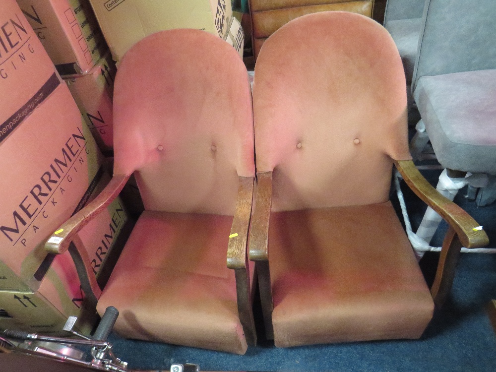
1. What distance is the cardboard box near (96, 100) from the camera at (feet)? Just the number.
5.0
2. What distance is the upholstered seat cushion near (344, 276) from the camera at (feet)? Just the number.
4.1
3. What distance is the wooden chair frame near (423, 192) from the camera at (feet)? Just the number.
4.0
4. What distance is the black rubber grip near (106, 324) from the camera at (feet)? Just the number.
3.9
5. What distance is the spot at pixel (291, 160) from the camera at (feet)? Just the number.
4.5
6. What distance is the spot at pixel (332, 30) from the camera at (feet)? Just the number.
4.1
